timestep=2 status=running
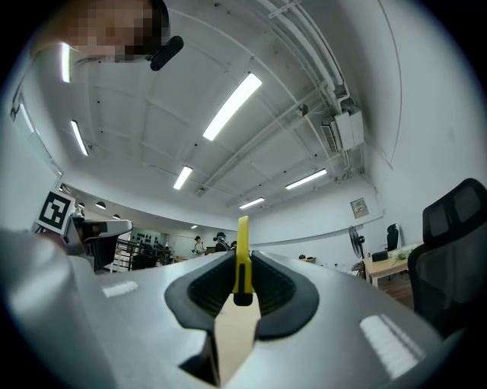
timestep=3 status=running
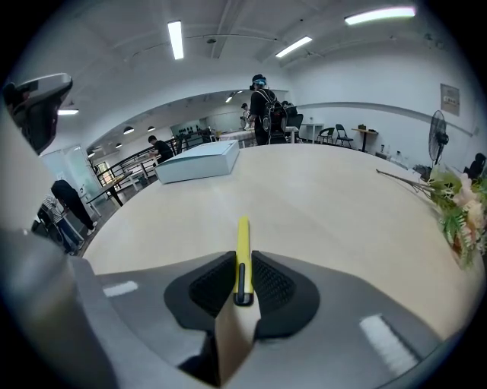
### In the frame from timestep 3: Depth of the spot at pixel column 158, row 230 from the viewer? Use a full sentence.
As far as I can tell, the spot at pixel column 158, row 230 is 0.17 meters from the camera.

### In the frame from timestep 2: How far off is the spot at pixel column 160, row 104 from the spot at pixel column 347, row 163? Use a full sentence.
The actual distance between the spot at pixel column 347, row 163 and the spot at pixel column 160, row 104 is close to 5.13 meters.

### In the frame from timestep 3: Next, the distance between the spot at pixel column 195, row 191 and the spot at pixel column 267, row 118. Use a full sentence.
The estimated distance from the spot at pixel column 267, row 118 to the spot at pixel column 195, row 191 is 1.43 meters.

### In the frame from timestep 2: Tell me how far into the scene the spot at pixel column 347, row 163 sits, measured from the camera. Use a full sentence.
The distance between the lens and the spot at pixel column 347, row 163 is 2.72 meters.

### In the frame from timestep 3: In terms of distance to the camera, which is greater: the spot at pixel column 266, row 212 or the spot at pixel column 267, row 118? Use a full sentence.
Of the pair the spot at pixel column 266, row 212 and the spot at pixel column 267, row 118, the one farther out is the spot at pixel column 267, row 118.

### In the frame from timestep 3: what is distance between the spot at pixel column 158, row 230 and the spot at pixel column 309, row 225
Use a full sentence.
The Euclidean distance from the spot at pixel column 158, row 230 to the spot at pixel column 309, row 225 measures 0.24 meters.

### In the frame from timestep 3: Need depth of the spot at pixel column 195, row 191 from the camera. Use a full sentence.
Along the camera's viewing axis, the spot at pixel column 195, row 191 is 0.27 meters out.

